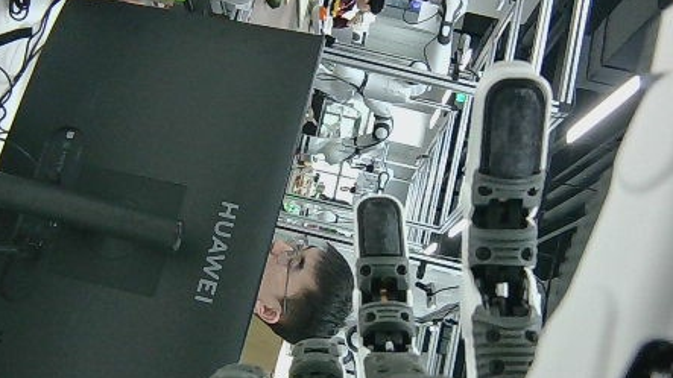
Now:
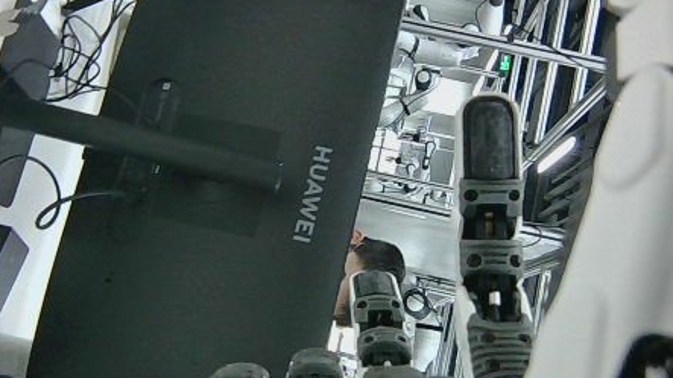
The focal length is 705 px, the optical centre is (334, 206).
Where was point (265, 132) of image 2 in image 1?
[170, 186]
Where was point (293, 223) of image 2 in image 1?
[196, 283]
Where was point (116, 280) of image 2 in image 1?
[6, 340]
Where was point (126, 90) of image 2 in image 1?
[25, 140]
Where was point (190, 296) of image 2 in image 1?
[85, 359]
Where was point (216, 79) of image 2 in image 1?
[122, 129]
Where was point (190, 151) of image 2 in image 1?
[84, 208]
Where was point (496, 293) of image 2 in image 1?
moved
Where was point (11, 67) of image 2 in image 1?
out of view
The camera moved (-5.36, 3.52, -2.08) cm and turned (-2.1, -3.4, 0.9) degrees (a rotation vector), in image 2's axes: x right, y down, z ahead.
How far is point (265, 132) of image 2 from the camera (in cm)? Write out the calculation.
Same point in image 1: (170, 186)
Lens distortion: small
With the camera's turn undone = (170, 186) rotated by (2.1, 3.4, -0.9) degrees = (213, 163)
Shift in x = 213 - 265 = -52 px
Pixels from centre = 213 - 334 = -121 px
Depth = (focal length * move right - pixels from centre * move ahead) / shift = (705 * (-5.36) - (-121) * (-2.08)) / (-52) = (-3778.8 - 251.68) / (-52) = -4030.48 / (-52) = 77.5 cm
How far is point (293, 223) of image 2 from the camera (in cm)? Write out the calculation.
Same point in image 1: (196, 283)
Lens distortion: small
With the camera's turn undone = (196, 283) rotated by (2.1, 3.4, -0.9) degrees = (240, 258)
Shift in x = 240 - 293 = -53 px
Pixels from centre = 240 - 334 = -94 px
Depth = (focal length * move right - pixels from centre * move ahead) / shift = (705 * (-5.36) - (-94) * (-2.08)) / (-53) = (-3778.8 - 195.52) / (-53) = -3974.32 / (-53) = 75.0 cm
